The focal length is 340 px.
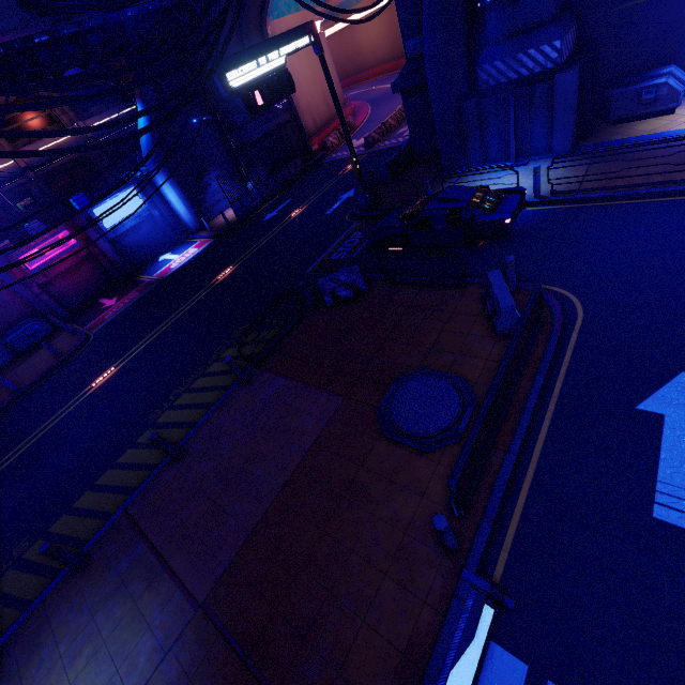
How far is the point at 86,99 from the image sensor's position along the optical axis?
626cm

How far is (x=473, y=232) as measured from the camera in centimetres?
1052

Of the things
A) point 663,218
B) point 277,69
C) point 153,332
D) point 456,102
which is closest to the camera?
point 663,218

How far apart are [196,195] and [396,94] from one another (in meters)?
26.9

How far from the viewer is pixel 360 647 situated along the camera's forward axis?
5047 mm

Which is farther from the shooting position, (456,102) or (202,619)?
(456,102)

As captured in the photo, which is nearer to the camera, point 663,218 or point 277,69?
point 663,218

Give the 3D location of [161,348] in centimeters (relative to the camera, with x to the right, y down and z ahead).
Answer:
(-785, 25, 1483)

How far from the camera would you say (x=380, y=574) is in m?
5.61

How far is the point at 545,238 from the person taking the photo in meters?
10.6

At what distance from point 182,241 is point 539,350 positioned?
87.5 feet

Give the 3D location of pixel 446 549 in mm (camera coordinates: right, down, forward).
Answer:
(1634, 3243, 5363)

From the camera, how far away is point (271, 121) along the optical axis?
25.6 m

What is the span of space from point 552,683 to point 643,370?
541 cm

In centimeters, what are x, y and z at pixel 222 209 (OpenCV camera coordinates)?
(-971, -1075, 2762)

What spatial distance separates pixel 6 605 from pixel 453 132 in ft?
69.9

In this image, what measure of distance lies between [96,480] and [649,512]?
1301 centimetres

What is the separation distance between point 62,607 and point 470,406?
969 cm

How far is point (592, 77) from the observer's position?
46.2ft

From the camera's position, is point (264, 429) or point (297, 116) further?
point (297, 116)

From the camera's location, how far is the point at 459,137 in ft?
49.5

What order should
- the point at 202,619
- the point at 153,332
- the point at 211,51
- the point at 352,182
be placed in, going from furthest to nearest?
the point at 352,182, the point at 153,332, the point at 211,51, the point at 202,619

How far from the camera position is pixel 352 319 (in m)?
10.9
